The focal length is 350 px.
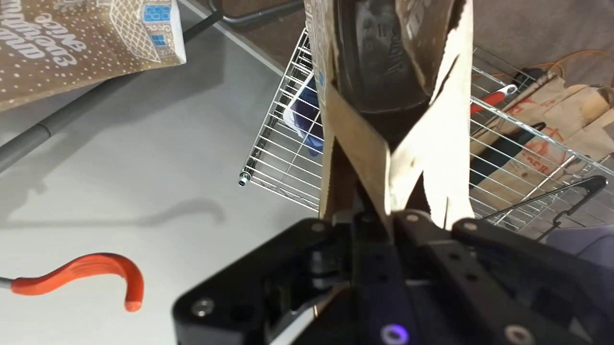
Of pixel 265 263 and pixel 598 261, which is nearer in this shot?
pixel 265 263

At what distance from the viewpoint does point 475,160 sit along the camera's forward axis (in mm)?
1015

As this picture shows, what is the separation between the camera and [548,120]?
3.059 ft

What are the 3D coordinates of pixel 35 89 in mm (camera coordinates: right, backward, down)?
(-293, -376, -90)

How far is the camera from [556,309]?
0.326 ft

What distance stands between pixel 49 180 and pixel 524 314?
816 millimetres

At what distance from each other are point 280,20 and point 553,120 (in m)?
1.11

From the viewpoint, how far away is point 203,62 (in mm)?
1272

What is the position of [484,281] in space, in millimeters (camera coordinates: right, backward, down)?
(44, -88, 27)

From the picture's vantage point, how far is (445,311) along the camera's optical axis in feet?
0.29

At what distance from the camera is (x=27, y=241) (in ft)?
1.95

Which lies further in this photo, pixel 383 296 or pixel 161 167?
pixel 161 167

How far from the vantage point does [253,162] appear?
2.873 feet

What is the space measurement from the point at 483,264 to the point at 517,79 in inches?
65.17

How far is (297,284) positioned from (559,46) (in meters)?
1.77

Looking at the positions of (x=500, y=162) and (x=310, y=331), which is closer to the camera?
(x=310, y=331)

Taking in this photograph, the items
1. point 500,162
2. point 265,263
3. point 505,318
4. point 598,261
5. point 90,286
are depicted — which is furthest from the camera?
point 500,162

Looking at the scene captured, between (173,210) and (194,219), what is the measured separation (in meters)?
0.05

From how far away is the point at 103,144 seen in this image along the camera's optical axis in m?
0.81

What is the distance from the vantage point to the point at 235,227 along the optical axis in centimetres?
87.7

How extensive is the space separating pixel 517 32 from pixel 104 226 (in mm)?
1611

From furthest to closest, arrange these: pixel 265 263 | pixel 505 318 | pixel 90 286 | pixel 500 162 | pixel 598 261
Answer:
pixel 500 162 > pixel 598 261 > pixel 90 286 > pixel 265 263 > pixel 505 318

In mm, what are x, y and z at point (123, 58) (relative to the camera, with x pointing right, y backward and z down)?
(-262, -498, -163)
